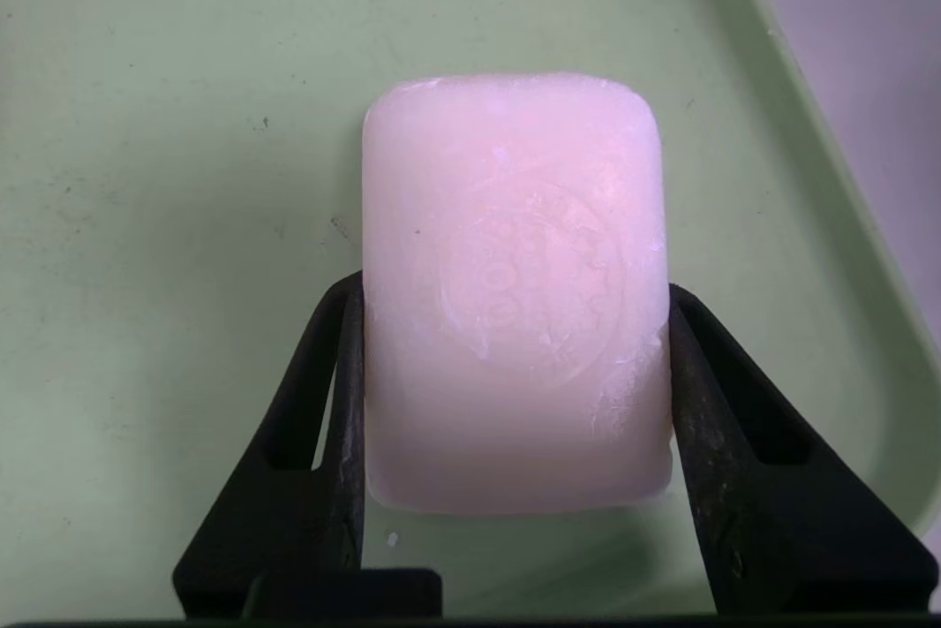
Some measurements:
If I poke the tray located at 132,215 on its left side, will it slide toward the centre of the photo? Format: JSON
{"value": "yes"}
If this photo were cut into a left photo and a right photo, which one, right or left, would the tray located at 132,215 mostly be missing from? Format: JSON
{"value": "right"}
